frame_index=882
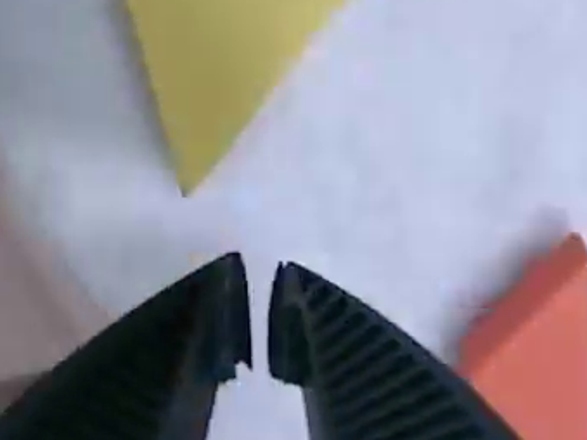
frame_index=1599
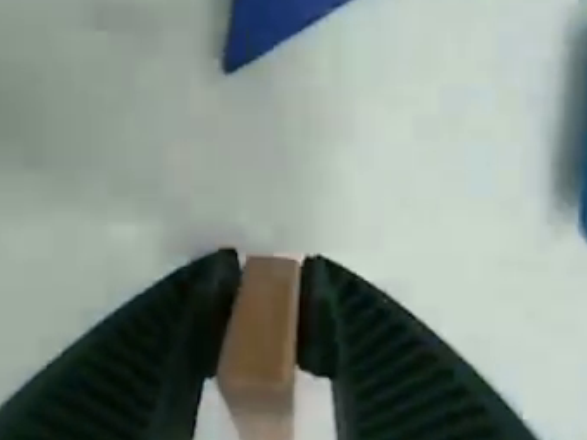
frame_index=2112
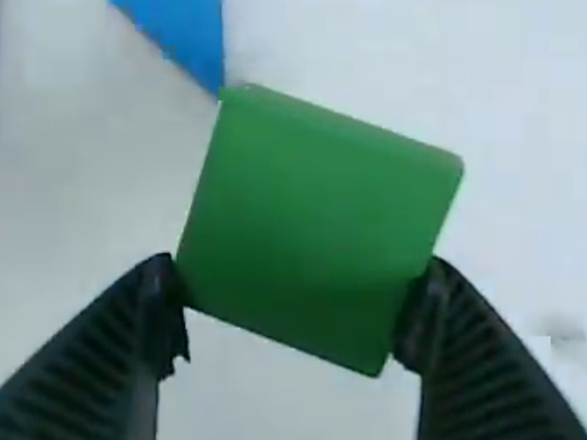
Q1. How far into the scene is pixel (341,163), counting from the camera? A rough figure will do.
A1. about 5 inches

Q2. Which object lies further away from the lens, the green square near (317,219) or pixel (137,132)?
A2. pixel (137,132)

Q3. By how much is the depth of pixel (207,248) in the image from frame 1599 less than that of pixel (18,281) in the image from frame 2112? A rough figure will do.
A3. 2 inches

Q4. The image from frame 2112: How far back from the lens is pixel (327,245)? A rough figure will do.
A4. about 5 inches

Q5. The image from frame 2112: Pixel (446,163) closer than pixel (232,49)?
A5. yep

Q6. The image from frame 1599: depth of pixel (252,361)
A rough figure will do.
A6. about 5 inches

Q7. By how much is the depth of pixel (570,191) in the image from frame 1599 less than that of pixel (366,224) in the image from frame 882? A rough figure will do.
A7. 1 inch

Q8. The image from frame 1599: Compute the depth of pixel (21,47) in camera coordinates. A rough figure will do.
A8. about 5 inches

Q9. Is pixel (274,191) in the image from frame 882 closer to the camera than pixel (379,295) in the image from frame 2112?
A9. nope

